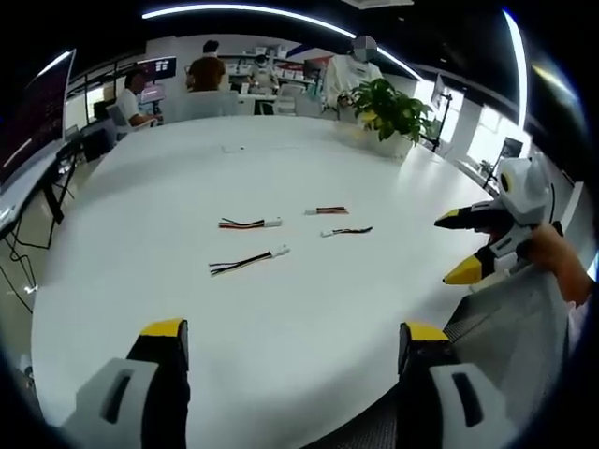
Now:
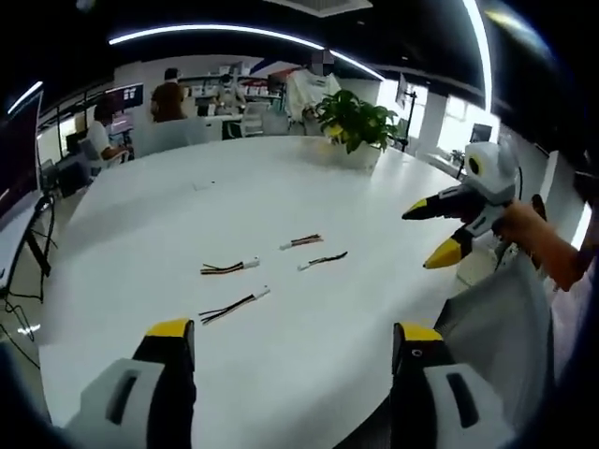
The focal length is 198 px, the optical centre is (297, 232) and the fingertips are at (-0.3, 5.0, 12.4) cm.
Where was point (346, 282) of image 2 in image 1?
[368, 257]
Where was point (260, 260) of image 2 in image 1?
[283, 221]
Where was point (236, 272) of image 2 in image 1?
[256, 229]
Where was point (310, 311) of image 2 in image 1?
[328, 277]
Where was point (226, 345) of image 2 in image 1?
[234, 300]
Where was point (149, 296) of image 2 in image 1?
[160, 245]
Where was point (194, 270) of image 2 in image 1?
[211, 224]
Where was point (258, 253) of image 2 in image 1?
[281, 215]
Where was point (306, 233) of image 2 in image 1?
[332, 204]
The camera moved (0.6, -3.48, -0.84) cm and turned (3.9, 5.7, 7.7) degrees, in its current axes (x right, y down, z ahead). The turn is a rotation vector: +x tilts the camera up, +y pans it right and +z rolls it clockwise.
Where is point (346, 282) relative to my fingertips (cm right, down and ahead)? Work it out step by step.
Same point in image 1: (368, 257)
Lens distortion: too large to triangulate
Estimated depth ≈ 28.4 cm
Right of the camera ≈ 7.4 cm
Down from the camera ≈ 7.5 cm
Offset = (right, down, depth) − fingertips = (7.4, 7.5, 28.4) − (-0.3, 5.0, 12.4) = (7.7, 2.5, 16.0) cm
Is that point where the fingertips would close? no
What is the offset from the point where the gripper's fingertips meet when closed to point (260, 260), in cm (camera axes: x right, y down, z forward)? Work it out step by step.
Same point in image 1: (283, 221)
Lens distortion: small
With the camera's turn undone = (283, 221) rotated by (-3.9, -5.7, -7.7) degrees = (263, 238)
Parallax in y = 238 − 260 = -22 px
Pixels from centre = 238 − 232 = 6 px
Depth = (focal length × move down − pixels from centre × move ahead) ÷ parallax = (198 × (-3.48) − 6 × (-0.84)) ÷ (-22) = (-689.04 − (-5.04)) ÷ (-22) = -684 ÷ (-22) = 31.1 cm
Right of the camera = (x − centre x) × depth ÷ focal length = (260 − 297) × 31.1 ÷ 198 = -5.8 cm
Down from the camera = (y − centre y) × depth ÷ focal length = (260 − 232) × 31.1 ÷ 198 = 4.4 cm
Offset = (right, down, depth) − fingertips = (-5.8, 4.4, 31.1) − (-0.3, 5.0, 12.4) = (-5.5, -0.6, 18.7) cm
Is that point where the fingertips would close? no
